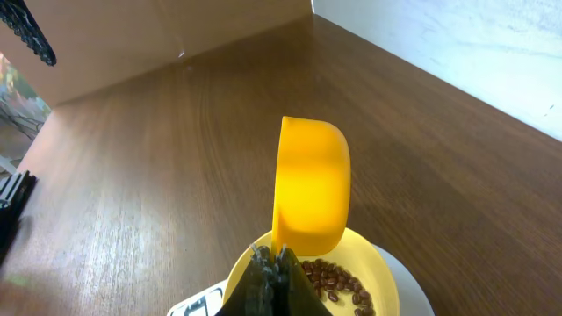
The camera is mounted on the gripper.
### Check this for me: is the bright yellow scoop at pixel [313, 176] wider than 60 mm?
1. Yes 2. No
2.

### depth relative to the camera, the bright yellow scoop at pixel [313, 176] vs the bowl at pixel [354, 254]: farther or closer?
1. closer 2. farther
1.

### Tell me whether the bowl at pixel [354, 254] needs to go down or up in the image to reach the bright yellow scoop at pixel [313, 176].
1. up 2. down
1.

